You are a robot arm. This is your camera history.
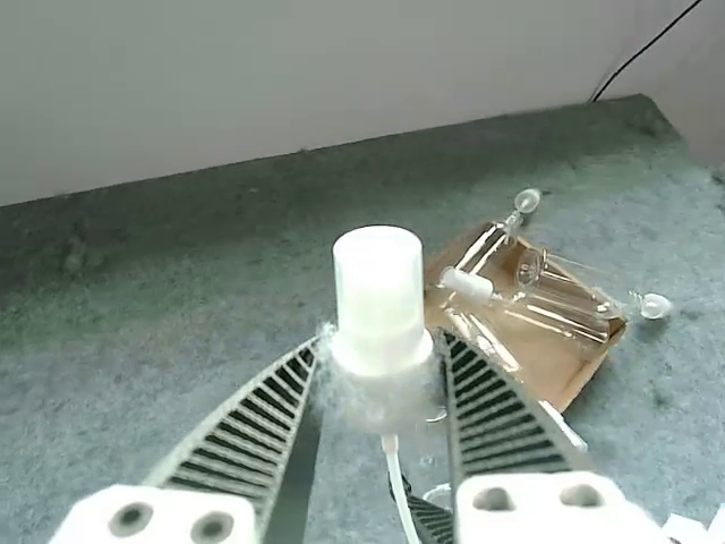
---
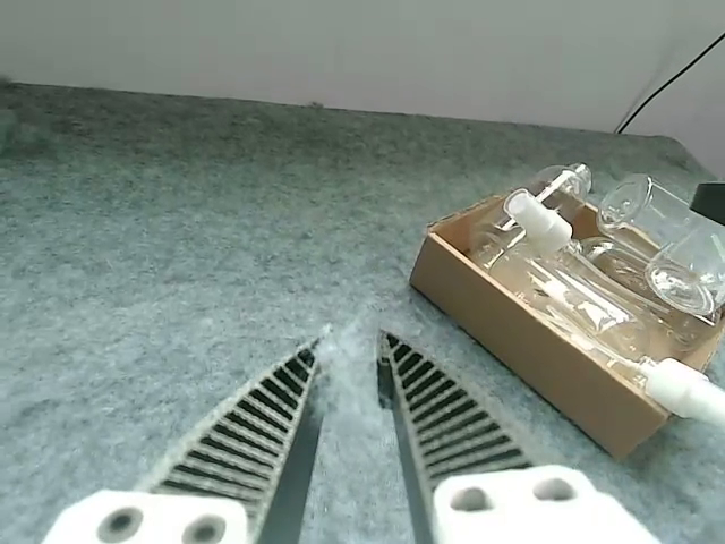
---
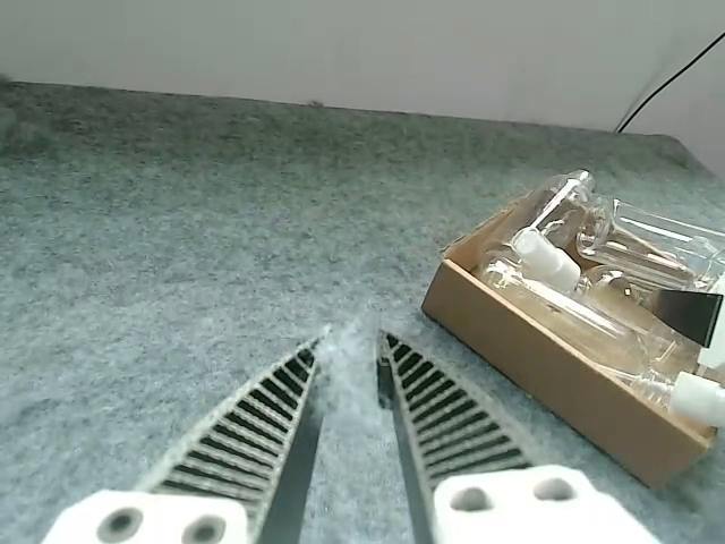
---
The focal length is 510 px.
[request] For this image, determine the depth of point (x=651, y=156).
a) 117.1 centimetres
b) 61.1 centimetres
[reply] b
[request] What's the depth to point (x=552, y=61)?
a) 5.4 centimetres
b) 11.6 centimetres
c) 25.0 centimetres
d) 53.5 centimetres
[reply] d
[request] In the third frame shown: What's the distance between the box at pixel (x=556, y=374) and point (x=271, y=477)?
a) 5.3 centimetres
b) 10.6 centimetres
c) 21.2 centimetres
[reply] c
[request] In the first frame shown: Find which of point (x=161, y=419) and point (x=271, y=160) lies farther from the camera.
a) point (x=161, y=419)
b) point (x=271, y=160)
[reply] b
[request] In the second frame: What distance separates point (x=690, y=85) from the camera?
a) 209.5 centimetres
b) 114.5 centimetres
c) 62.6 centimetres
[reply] c
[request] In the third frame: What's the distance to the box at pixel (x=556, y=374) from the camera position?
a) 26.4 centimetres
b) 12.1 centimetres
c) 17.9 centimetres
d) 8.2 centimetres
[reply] a
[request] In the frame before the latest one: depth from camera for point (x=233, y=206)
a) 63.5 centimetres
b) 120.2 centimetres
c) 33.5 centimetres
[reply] c
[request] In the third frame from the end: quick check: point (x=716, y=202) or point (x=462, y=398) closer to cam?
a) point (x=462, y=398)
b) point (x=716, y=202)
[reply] a
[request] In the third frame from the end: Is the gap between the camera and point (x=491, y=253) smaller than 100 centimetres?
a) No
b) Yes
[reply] b
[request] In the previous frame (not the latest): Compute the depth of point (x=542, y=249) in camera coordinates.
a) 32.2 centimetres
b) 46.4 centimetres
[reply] a
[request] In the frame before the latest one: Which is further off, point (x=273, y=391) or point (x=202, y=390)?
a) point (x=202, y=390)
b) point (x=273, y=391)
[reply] a
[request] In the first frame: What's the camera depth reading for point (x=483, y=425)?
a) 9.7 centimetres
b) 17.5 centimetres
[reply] a
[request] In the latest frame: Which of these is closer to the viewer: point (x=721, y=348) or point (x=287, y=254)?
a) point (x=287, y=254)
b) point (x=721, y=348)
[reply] b
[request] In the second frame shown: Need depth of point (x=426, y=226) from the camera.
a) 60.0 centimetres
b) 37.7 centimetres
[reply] b
